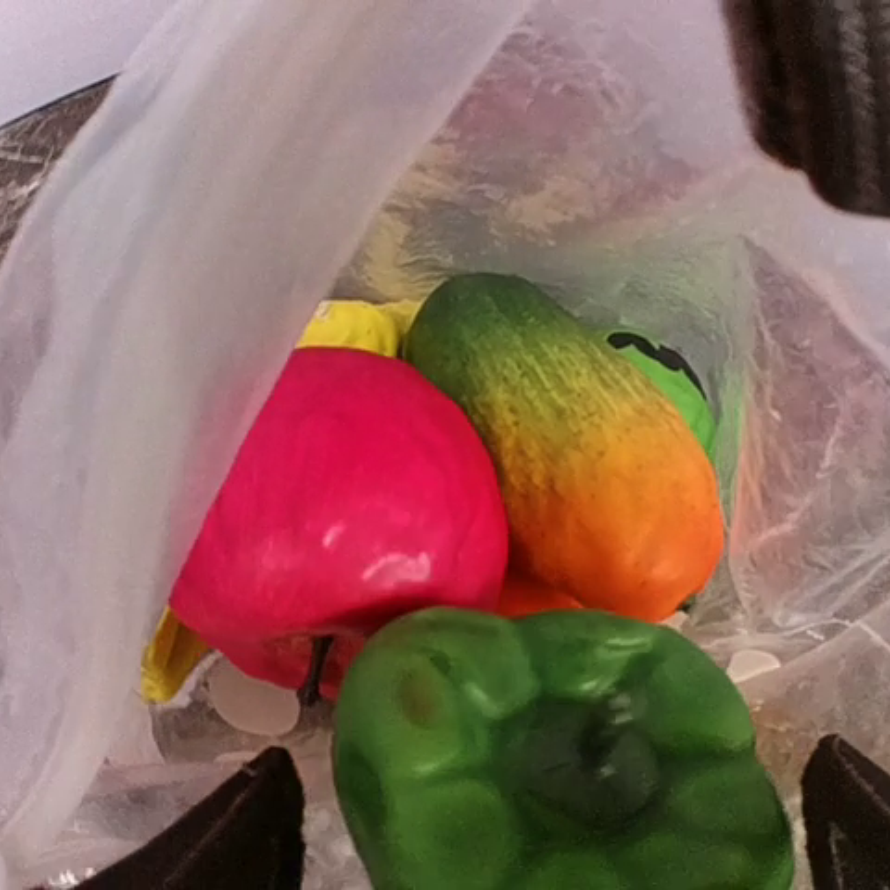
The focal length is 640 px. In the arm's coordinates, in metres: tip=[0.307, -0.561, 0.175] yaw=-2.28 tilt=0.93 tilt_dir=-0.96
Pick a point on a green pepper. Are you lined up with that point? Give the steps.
Green pepper: pixel (553, 750)
Going straight down, the gripper lands at: (556, 784)
Gap right in the picture ~ -0.005 m
Gap up in the picture ~ 0.005 m
Picture right, in the arm's axes = (cos(yaw), sin(yaw)) = (cos(-2.28), sin(-2.28)) = (-0.651, -0.759)
Picture up, in the arm's axes = (-sin(yaw), cos(yaw)) = (0.759, -0.651)
Move = gap right * picture right + gap up * picture up = -0.005 * (-0.651, -0.759) + 0.005 * (0.759, -0.651) = (0.007, 0.001) m
New position = tip + move = (0.307, -0.561) + (0.007, 0.001) = (0.314, -0.560) m
Length of the move = sqrt(0.007**2 + 0.001**2) = 0.007 m
Lined up (within 0.02 m)? 0.007 < 0.02, so yes
